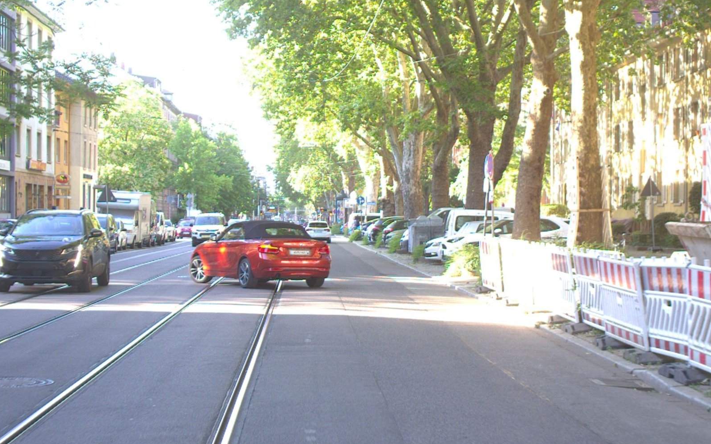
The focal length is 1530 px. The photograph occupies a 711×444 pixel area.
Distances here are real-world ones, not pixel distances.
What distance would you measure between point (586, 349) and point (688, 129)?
183 ft

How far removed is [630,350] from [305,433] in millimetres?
8144

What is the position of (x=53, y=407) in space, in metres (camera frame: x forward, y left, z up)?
(12.01, 2.37, -1.45)

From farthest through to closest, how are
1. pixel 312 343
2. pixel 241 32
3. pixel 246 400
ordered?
1. pixel 241 32
2. pixel 312 343
3. pixel 246 400

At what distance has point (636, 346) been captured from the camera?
1750 cm

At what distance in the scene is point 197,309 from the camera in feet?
80.3

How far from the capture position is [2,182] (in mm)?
76983

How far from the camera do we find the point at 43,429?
35.5 feet

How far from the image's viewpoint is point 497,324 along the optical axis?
74.6ft

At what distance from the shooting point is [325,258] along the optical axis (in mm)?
31465

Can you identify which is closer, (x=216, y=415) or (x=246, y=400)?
(x=216, y=415)

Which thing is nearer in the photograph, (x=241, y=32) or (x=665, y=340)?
(x=665, y=340)

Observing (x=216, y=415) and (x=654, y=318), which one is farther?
(x=654, y=318)

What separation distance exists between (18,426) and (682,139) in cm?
6592

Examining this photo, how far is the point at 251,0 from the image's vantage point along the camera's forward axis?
56064 millimetres

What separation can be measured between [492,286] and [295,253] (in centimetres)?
407

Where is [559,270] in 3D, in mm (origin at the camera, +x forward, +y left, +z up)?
(23367, -3104, -736)

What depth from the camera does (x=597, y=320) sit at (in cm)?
2034

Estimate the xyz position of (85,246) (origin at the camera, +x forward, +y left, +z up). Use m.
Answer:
(30.10, 5.32, -0.48)

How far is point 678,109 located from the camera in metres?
75.5

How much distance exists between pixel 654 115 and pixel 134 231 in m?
27.6

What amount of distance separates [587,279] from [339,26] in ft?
129

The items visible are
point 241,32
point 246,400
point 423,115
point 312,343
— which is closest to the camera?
point 246,400
